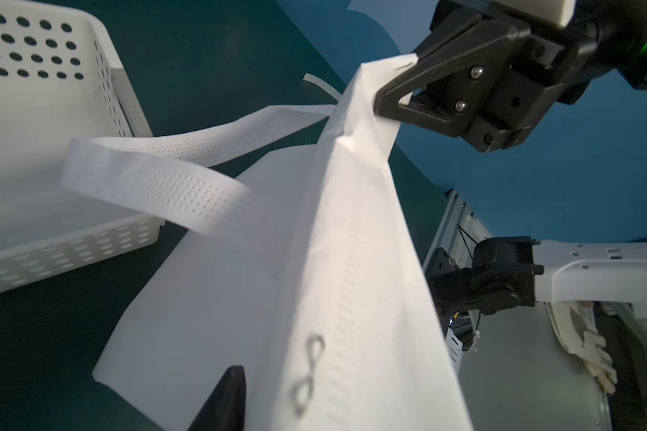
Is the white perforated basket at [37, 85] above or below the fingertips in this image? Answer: above
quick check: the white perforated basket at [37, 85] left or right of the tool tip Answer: left
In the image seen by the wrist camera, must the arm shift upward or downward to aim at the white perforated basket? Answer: up
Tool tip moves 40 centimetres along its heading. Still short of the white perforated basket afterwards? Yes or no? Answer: no
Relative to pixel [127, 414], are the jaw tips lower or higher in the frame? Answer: higher
